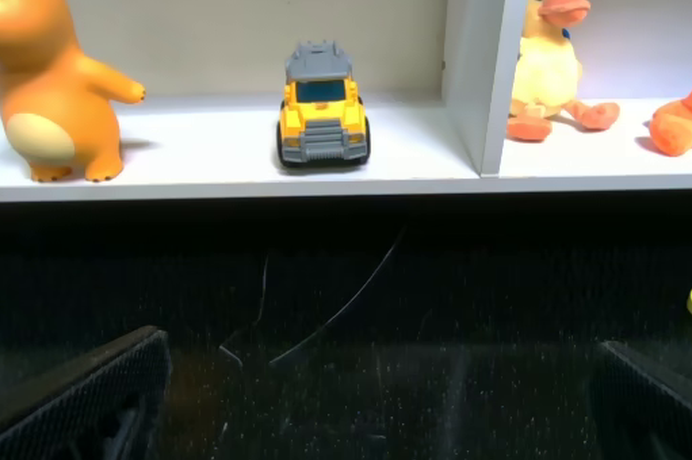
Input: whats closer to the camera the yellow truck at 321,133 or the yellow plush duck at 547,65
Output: The yellow truck.
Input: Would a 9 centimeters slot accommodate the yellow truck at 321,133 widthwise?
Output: Yes.
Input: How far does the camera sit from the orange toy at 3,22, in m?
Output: About 0.245 meters.
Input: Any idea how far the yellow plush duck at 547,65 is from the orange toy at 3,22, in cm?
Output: About 35.7 centimeters.
